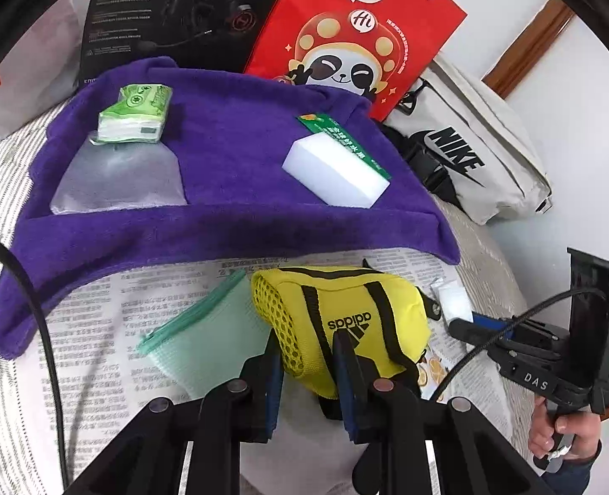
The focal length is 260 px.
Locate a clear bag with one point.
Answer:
[115, 181]

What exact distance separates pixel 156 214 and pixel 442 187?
38.4 cm

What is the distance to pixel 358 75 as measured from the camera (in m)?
0.287

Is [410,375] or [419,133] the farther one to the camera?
[419,133]

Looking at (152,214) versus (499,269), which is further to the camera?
(499,269)

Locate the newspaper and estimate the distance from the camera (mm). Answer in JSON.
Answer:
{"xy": [102, 315], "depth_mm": 101}

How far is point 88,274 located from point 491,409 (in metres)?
0.337

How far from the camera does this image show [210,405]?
0.191 ft

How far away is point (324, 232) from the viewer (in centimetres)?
16.8

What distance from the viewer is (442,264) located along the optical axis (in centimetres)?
25.2

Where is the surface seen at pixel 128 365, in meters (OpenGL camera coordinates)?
(-0.087, -0.055, -0.095)

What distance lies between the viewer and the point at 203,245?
13.0cm

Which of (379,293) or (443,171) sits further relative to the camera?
(443,171)

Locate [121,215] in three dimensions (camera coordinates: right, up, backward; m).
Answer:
(-0.085, 0.017, -0.098)

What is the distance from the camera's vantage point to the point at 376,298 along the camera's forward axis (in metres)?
0.130

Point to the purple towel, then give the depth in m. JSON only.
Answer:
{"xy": [229, 214], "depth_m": 0.127}

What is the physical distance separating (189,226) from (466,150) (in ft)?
1.308

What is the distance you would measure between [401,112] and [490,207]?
219 millimetres

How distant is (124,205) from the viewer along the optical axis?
11.4 cm

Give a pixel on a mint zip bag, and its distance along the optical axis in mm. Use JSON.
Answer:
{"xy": [203, 336], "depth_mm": 121}

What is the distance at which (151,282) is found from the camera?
0.123m
